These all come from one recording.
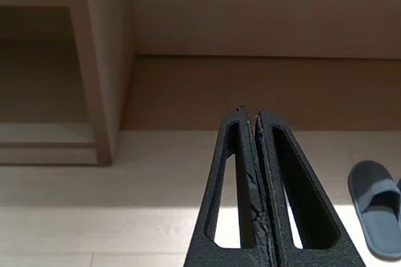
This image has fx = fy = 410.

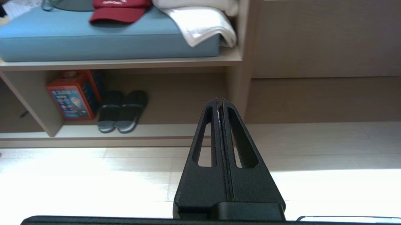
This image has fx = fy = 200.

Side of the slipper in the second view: left.
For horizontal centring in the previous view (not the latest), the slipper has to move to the left.
